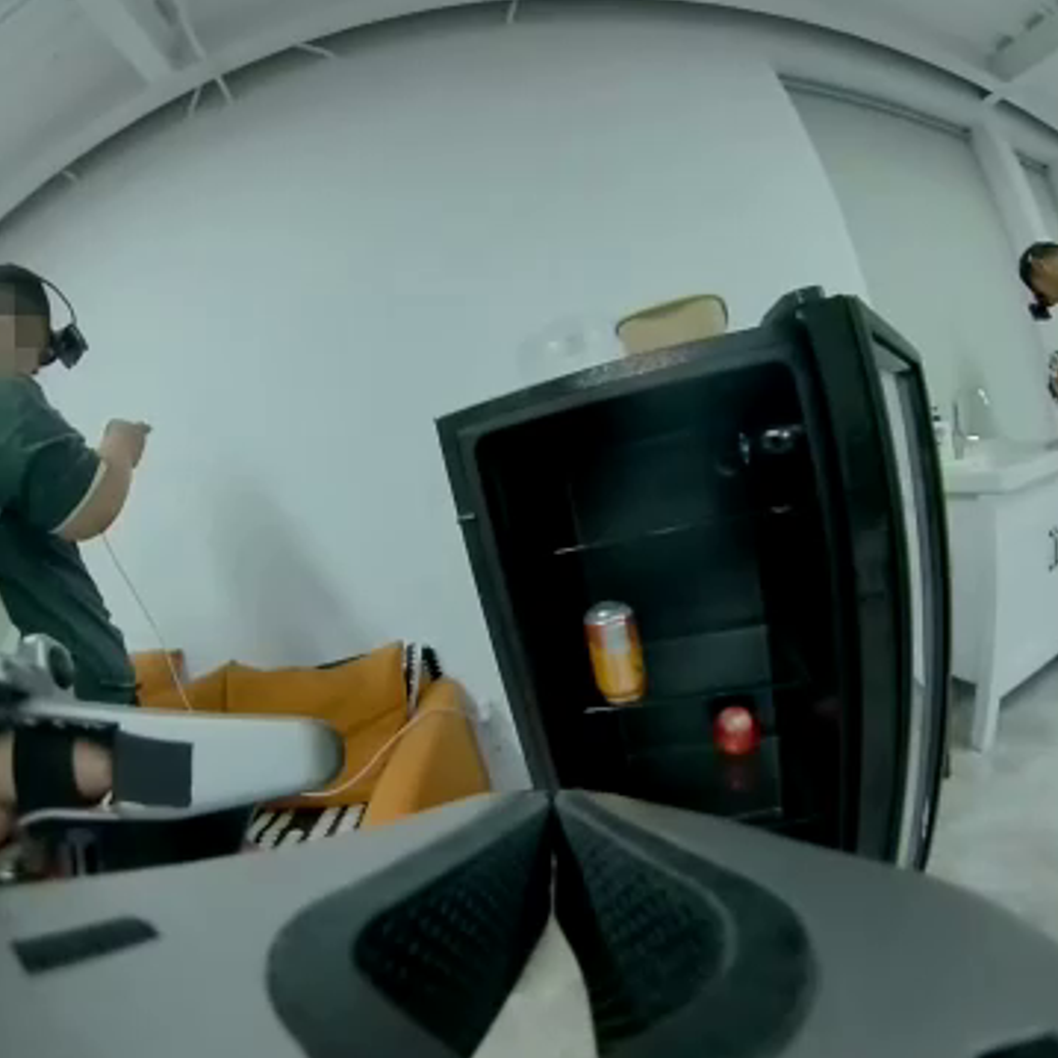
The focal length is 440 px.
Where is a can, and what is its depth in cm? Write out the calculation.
Position in the image: (611, 632)
Endpoints: (605, 601), (625, 702)
Apparent size = sqrt((625 - 605)**2 + (702 - 601)**2) = 103 px
True size ~ 12.9 cm
Distance from the camera = focal length * true size / apparent size = 440 * 12.9 / 103 = 55.1 cm
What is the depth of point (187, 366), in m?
1.036
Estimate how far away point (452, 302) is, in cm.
106.9
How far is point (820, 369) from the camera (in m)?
0.305
